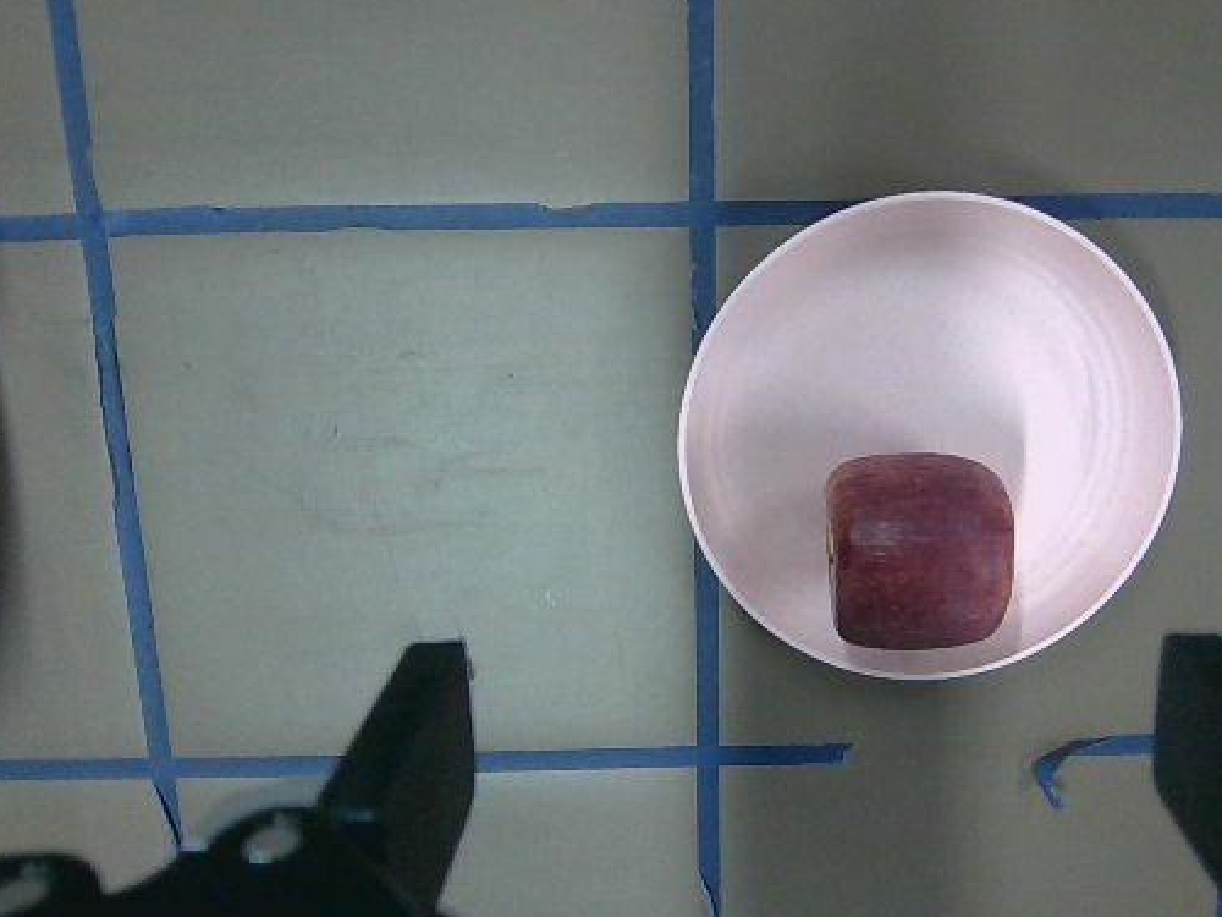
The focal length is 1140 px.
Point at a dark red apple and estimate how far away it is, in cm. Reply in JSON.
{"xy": [917, 522], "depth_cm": 40.2}
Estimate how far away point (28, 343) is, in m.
0.457
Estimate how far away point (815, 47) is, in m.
0.439
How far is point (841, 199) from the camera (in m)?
0.452
